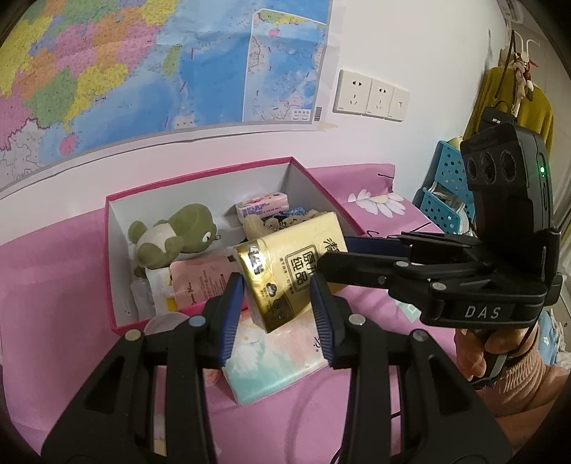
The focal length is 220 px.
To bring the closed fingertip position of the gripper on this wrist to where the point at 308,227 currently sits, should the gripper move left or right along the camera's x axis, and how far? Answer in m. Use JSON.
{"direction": "right", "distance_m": 0.019}

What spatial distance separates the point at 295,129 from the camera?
363 millimetres

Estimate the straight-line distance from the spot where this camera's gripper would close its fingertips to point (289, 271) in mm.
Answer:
15

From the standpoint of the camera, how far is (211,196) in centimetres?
31.0

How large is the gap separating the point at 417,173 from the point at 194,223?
78.1cm

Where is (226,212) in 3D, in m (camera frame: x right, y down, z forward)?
(-0.082, -0.021, 0.347)

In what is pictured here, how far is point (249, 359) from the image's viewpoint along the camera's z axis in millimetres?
163

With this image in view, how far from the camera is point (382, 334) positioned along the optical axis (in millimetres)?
67

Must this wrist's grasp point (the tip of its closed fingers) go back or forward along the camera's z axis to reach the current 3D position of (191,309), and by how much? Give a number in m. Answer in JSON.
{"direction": "forward", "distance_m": 0.027}

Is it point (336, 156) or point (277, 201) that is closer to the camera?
point (277, 201)

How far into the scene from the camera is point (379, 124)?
0.441 m

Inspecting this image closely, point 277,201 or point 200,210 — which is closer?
point 200,210

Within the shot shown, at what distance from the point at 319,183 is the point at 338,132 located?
0.602ft

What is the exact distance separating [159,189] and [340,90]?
34.5cm

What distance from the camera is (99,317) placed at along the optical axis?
0.660ft

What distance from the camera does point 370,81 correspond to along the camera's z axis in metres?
0.346

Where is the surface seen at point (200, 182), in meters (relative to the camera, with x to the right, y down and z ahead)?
(-0.105, -0.058, 0.284)

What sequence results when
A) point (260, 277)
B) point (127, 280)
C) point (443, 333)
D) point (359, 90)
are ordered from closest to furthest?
point (260, 277), point (127, 280), point (443, 333), point (359, 90)

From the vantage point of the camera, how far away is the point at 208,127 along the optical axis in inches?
11.49

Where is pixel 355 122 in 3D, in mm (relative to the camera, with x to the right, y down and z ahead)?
(165, -218, 410)

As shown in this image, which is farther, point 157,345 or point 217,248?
point 217,248

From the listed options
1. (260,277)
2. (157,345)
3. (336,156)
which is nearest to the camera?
(157,345)

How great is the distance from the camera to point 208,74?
0.774ft

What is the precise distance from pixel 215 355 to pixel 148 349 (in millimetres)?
26

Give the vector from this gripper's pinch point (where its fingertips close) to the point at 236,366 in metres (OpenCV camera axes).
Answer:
(-0.035, 0.085, 0.026)

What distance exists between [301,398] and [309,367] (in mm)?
62

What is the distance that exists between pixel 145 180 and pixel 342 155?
394mm
